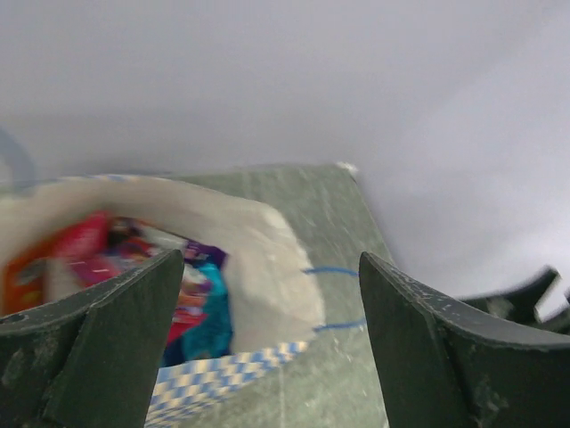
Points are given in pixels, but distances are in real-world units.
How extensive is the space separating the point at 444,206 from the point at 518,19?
378 millimetres

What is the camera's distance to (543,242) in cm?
66.2

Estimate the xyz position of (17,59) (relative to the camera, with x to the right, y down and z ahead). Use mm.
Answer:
(-262, -154, 338)

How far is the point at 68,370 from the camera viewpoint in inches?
2.78

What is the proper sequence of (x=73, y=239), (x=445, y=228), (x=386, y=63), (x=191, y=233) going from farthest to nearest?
(x=445, y=228)
(x=386, y=63)
(x=191, y=233)
(x=73, y=239)

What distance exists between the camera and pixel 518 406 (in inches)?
2.04

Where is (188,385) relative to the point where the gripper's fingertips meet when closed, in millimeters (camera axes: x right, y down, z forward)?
(-78, 117, 128)

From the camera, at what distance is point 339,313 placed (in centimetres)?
70.4

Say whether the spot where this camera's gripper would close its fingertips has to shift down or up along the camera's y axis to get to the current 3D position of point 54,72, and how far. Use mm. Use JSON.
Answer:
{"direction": "up", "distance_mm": 172}

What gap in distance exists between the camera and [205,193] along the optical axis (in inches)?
15.29

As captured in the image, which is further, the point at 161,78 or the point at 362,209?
the point at 362,209

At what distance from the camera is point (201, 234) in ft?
1.568

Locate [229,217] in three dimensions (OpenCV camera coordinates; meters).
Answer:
(-0.068, 0.001, 0.432)

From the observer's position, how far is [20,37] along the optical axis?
1.050 ft

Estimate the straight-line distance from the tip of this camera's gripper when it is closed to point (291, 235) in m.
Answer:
0.280

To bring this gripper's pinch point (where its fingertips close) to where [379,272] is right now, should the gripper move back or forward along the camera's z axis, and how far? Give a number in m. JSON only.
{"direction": "back", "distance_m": 0.034}

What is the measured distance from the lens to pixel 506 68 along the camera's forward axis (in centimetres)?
67.2

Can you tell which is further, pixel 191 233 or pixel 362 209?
pixel 362 209

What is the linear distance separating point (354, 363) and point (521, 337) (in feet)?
2.195

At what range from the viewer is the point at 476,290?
0.769m

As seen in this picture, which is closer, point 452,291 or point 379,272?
point 379,272

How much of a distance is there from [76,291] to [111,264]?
0.040 metres

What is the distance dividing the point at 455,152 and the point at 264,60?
0.506m

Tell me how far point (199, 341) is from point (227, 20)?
1.291 ft

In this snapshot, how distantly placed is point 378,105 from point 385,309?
66.9 cm

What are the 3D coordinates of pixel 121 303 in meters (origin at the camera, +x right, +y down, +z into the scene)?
(-0.044, 0.024, 0.094)

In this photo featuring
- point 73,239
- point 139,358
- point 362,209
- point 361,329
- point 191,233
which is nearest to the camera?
point 139,358
